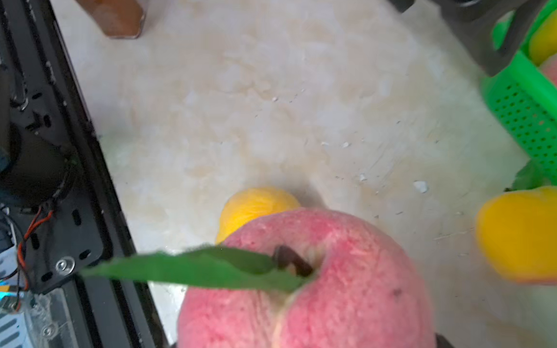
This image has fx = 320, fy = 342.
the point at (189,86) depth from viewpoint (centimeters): 37.1
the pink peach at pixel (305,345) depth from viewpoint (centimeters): 6.9
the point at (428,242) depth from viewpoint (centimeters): 28.3
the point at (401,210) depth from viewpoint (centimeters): 29.6
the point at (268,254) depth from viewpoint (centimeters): 8.7
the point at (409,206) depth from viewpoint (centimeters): 29.6
